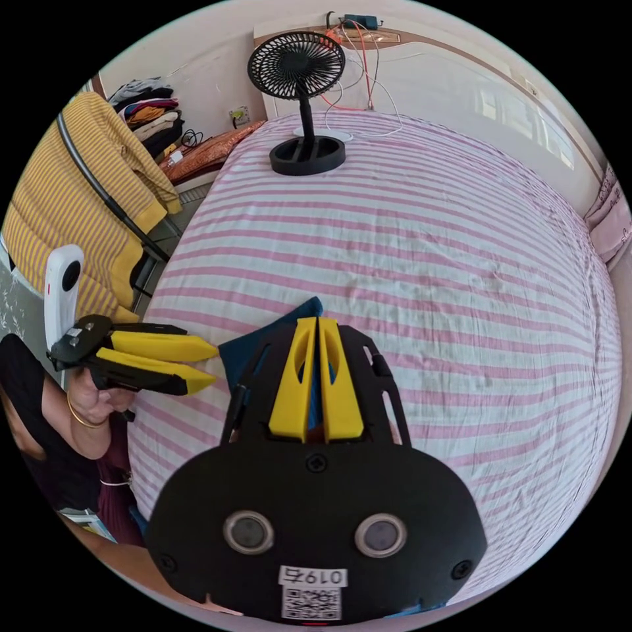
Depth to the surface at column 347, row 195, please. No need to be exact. around 25 centimetres
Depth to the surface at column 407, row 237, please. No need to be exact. around 21 centimetres
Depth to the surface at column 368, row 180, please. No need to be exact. around 25 centimetres
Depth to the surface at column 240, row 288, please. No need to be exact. around 21 centimetres
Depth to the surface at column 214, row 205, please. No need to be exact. around 27 centimetres
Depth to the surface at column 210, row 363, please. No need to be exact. around 19 centimetres
